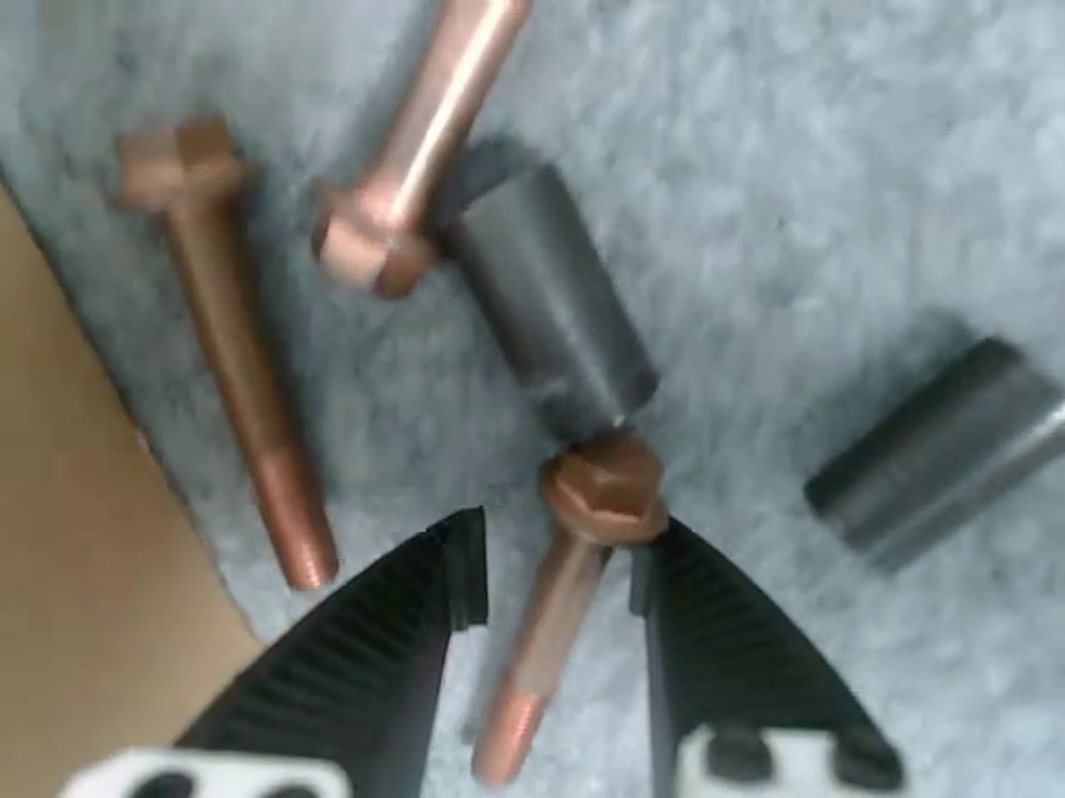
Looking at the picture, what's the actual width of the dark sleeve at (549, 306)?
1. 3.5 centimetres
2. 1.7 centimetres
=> 2
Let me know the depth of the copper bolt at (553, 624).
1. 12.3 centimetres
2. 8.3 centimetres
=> 1
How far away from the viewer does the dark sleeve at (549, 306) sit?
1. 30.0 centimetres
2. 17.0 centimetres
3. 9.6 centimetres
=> 3
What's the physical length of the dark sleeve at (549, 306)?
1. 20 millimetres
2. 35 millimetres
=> 2
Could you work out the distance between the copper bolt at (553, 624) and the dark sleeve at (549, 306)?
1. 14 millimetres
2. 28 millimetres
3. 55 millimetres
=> 3
